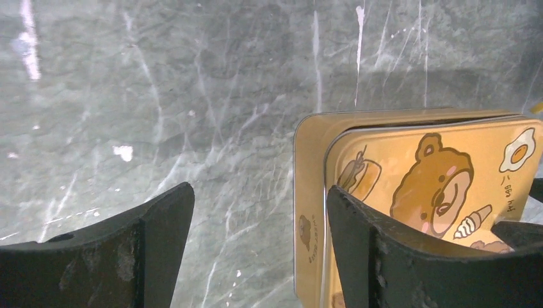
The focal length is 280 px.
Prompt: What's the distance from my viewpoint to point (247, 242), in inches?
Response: 9.2 inches.

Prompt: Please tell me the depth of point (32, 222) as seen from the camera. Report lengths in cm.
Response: 18.4 centimetres.

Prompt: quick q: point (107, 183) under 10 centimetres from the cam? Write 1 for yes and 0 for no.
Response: 0

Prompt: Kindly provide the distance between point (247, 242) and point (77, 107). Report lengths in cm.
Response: 15.9 centimetres.

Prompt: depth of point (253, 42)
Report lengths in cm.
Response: 20.0 centimetres.

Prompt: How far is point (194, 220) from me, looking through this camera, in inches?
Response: 8.5 inches.

